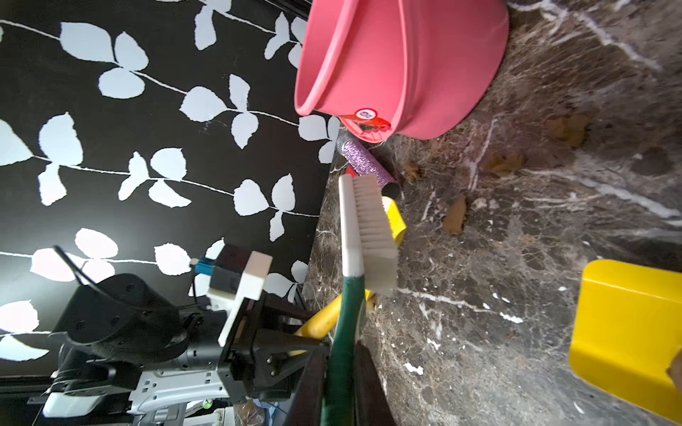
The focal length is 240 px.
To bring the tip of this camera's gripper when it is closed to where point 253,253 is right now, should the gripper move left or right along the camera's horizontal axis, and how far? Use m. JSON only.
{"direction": "left", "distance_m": 0.081}

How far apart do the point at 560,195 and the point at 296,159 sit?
0.63 m

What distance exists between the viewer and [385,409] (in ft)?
0.21

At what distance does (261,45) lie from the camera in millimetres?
642

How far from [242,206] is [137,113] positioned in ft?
1.02

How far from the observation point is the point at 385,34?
196 millimetres

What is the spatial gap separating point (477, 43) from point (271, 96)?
0.57m

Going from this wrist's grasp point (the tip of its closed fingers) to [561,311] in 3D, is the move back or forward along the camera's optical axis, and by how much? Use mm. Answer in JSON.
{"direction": "forward", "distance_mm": 77}

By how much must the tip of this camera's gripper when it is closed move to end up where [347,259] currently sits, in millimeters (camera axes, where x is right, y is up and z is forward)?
(4, 33, 16)

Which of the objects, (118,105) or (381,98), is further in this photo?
(118,105)

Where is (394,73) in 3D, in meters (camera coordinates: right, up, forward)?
(0.052, 0.125, 0.220)

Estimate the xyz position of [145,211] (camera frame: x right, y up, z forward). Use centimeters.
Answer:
(-48.7, 1.9, 60.4)

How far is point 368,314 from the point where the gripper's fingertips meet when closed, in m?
0.31

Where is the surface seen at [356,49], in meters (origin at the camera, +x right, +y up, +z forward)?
(0.015, 0.131, 0.198)

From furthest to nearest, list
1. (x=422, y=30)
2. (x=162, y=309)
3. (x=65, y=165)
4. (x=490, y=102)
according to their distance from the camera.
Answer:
1. (x=65, y=165)
2. (x=490, y=102)
3. (x=162, y=309)
4. (x=422, y=30)

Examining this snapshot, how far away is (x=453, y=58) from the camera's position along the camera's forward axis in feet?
0.74

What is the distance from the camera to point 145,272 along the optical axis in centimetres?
62.2

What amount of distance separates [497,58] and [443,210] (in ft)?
0.50

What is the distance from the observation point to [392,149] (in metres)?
0.41

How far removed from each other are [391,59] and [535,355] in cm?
25.2

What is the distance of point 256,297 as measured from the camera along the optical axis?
0.22 meters

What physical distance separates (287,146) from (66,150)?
0.50 metres

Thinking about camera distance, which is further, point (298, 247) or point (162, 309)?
point (298, 247)

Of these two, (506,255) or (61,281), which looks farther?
(61,281)

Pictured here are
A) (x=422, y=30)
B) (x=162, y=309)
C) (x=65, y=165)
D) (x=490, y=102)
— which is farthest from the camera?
(x=65, y=165)

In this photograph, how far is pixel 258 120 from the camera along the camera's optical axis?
667mm

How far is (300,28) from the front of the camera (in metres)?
0.67
